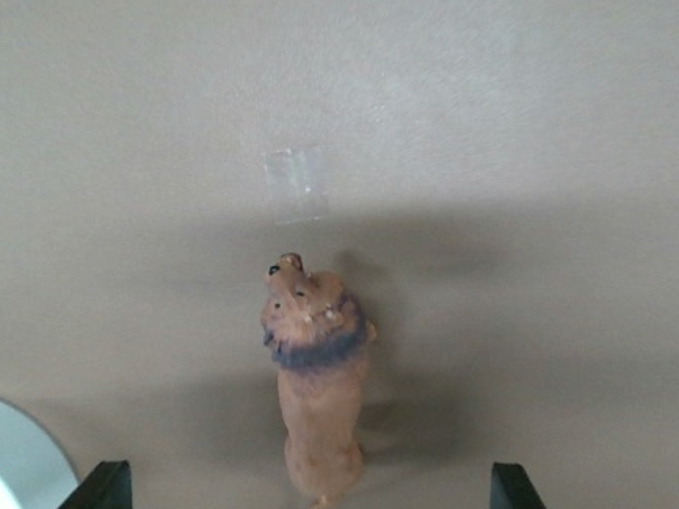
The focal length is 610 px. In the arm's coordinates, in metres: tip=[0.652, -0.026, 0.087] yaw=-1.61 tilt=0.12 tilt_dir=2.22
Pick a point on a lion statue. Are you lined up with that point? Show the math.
Lion statue: pixel (315, 390)
Where the gripper would land: (334, 402)
Gap right in the image ≈ -0.005 m
Gap up in the image ≈ 0.006 m
Image right, in the arm's axes = (cos(yaw), sin(yaw)) = (cos(-1.61), sin(-1.61)) = (-0.039, -0.999)
Image up, in the arm's axes = (-sin(yaw), cos(yaw)) = (0.999, -0.039)
Move = gap right × image right + gap up × image up = -0.005 × (-0.039, -0.999) + 0.006 × (0.999, -0.039) = (0.006, 0.005) m
Goal = tip + move = (0.652, -0.026) + (0.006, 0.005) = (0.658, -0.021) m
Length of the move = √(0.006² + 0.005²) = 0.008 m
Lined up (within 0.02 m)? 0.008 < 0.02, so yes
